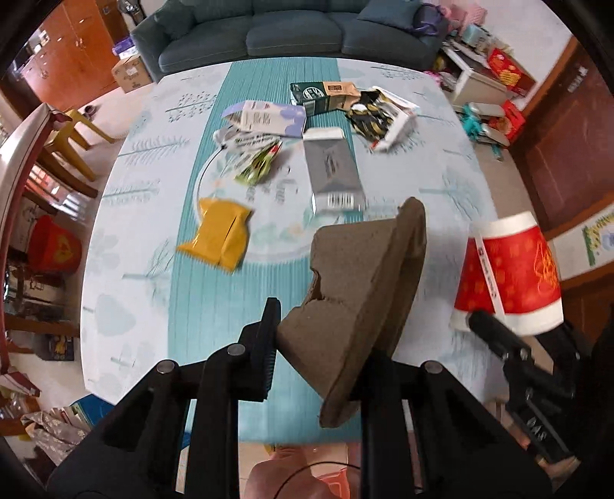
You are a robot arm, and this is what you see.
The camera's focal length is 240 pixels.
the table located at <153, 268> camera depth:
9.8 inches
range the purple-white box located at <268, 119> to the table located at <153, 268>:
9.4 inches
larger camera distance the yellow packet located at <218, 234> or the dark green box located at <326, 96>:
The dark green box
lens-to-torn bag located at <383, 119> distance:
10.6 inches
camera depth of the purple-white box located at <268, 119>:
10.9 inches
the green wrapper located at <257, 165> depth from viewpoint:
10.3 inches
